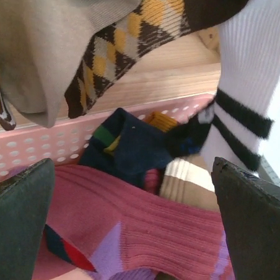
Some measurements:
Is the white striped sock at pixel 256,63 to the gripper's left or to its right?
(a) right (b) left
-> (a) right
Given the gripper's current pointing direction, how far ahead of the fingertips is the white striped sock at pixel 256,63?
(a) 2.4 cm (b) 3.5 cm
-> (a) 2.4 cm
